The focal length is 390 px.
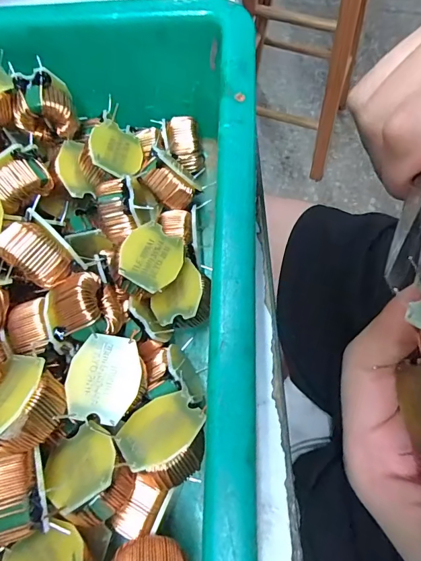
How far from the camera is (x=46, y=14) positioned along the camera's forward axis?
0.173 metres

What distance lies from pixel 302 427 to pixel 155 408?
32.5 centimetres

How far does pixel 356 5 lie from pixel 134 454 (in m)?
0.868

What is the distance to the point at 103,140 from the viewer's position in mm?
180

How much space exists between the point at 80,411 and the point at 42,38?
0.164 meters

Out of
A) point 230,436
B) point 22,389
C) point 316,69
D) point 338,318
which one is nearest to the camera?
point 230,436

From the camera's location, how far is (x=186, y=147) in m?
0.203

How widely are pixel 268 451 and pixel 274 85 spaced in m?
1.255

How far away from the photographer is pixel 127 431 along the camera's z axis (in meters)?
0.143

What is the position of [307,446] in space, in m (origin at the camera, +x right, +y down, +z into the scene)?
(0.106, 0.181, 0.425)

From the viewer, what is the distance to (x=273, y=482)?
17.1 cm

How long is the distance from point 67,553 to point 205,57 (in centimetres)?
20.8

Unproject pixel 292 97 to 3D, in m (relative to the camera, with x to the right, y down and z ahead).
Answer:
(0.253, -0.567, 1.209)

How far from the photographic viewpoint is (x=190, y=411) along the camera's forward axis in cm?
14.5

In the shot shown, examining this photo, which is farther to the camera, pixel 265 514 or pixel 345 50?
pixel 345 50

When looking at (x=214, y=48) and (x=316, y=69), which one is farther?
(x=316, y=69)

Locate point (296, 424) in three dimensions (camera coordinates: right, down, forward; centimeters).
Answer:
(9.4, 15.8, 42.9)

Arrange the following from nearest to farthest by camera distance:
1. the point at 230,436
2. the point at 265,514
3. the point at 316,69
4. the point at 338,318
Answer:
the point at 230,436
the point at 265,514
the point at 338,318
the point at 316,69

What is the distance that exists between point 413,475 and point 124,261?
0.126 meters

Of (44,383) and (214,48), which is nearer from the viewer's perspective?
(44,383)

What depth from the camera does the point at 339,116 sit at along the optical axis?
1.138 meters

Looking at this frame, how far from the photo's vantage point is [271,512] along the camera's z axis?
16.6cm

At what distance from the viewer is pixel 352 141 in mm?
1129
